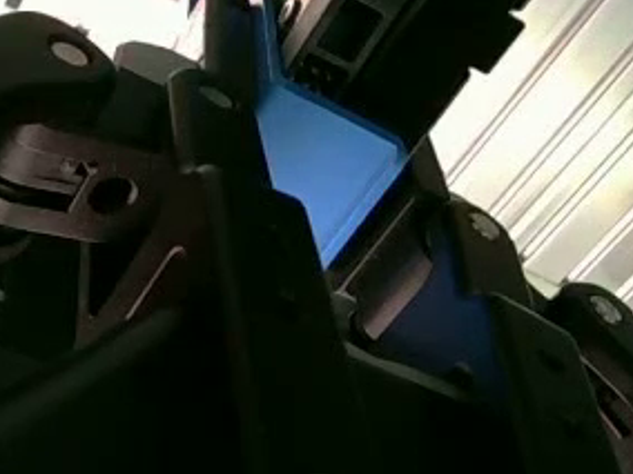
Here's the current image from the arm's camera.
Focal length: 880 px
1. How far is the spot at (393,388) from me, looking through this camera?
About 96 millimeters.
2. Where along the depth axis is the spot at (491,159), counting from the camera?
About 549 millimeters.
3. At what distance from the camera does the spot at (551,45) appear?
About 507 millimeters.
4. what is distance of the spot at (353,132) to the camera
About 133 millimeters.
5. What's the camera's distance to the spot at (366,174)?
About 138 millimeters.
6. Figure out whether the spot at (34,470) or the spot at (293,263) is nearer the camera.
The spot at (34,470).
